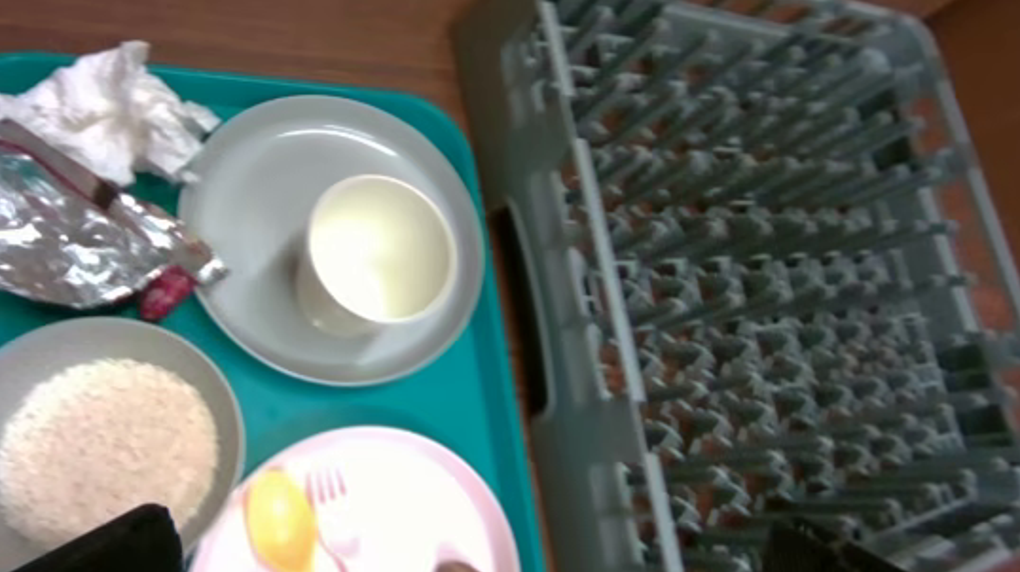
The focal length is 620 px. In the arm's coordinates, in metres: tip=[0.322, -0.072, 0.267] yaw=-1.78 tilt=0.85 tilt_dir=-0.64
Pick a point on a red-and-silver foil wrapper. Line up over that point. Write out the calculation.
Red-and-silver foil wrapper: pixel (72, 252)
Where the gripper would land: (250, 513)
Offset right in the picture ≈ -0.098 m
Offset up in the picture ≈ 0.120 m
Picture right, in the arm's axes = (cos(yaw), sin(yaw)) = (cos(-1.78), sin(-1.78)) = (-0.208, -0.978)
Picture up, in the arm's axes = (-sin(yaw), cos(yaw)) = (0.978, -0.208)
Move = offset right × picture right + offset up × picture up = -0.098 × (-0.208, -0.978) + 0.120 × (0.978, -0.208) = (0.138, 0.071) m
Target = tip + move = (0.322, -0.072) + (0.138, 0.071) = (0.460, -0.001) m
Distance to move = √(0.138² + 0.071²) = 0.155 m
Lined up before the move (within 0.02 m)? 0.155 ≥ 0.02, so no
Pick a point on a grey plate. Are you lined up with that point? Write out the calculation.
Grey plate: pixel (304, 141)
Where the gripper would land: (250, 513)
Offset right in the picture ≈ 0.009 m
Offset up in the picture ≈ 0.230 m
Picture right, in the arm's axes = (cos(yaw), sin(yaw)) = (cos(-1.78), sin(-1.78)) = (-0.208, -0.978)
Picture up, in the arm's axes = (-sin(yaw), cos(yaw)) = (0.978, -0.208)
Move = offset right × picture right + offset up × picture up = 0.009 × (-0.208, -0.978) + 0.230 × (0.978, -0.208) = (0.223, -0.057) m
Target = tip + move = (0.322, -0.072) + (0.223, -0.057) = (0.545, -0.129) m
Distance to move = √(0.223² + (-0.057)²) = 0.230 m
Lined up (within 0.02 m)? 0.230 ≥ 0.02, so no
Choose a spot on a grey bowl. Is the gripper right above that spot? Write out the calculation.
Grey bowl: pixel (80, 339)
Where the gripper would land: (250, 513)
Offset right in the picture ≈ -0.087 m
Offset up in the picture ≈ 0.079 m
Picture right, in the arm's axes = (cos(yaw), sin(yaw)) = (cos(-1.78), sin(-1.78)) = (-0.208, -0.978)
Picture up, in the arm's axes = (-sin(yaw), cos(yaw)) = (0.978, -0.208)
Move = offset right × picture right + offset up × picture up = -0.087 × (-0.208, -0.978) + 0.079 × (0.978, -0.208) = (0.095, 0.069) m
Target = tip + move = (0.322, -0.072) + (0.095, 0.069) = (0.417, -0.003) m
Distance to move = √(0.095² + 0.069²) = 0.117 m
Lined up (within 0.02 m)? 0.117 ≥ 0.02, so no
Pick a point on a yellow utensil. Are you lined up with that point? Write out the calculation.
Yellow utensil: pixel (283, 529)
Where the gripper would land: (250, 513)
Offset right in the picture ≈ 0.019 m
Offset up in the picture ≈ -0.007 m
Picture right, in the arm's axes = (cos(yaw), sin(yaw)) = (cos(-1.78), sin(-1.78)) = (-0.208, -0.978)
Picture up, in the arm's axes = (-sin(yaw), cos(yaw)) = (0.978, -0.208)
Move = offset right × picture right + offset up × picture up = 0.019 × (-0.208, -0.978) + (-0.007) × (0.978, -0.208) = (-0.011, -0.017) m
Target = tip + move = (0.322, -0.072) + (-0.011, -0.017) = (0.311, -0.089) m
Distance to move = √((-0.011)² + (-0.017)²) = 0.02025 m
Lined up (within 0.02 m)? 0.02025 ≥ 0.02, so no
